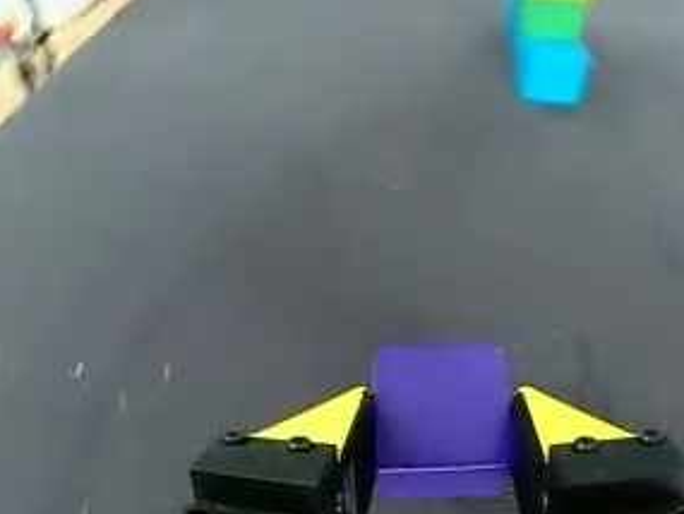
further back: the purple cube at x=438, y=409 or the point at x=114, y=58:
The point at x=114, y=58
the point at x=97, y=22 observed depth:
242.7 centimetres
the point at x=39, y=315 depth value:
18.2 centimetres
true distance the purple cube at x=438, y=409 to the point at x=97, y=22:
303.9 centimetres
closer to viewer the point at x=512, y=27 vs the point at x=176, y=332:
The point at x=176, y=332
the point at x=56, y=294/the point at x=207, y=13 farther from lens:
The point at x=207, y=13
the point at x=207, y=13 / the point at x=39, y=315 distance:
27.9 centimetres
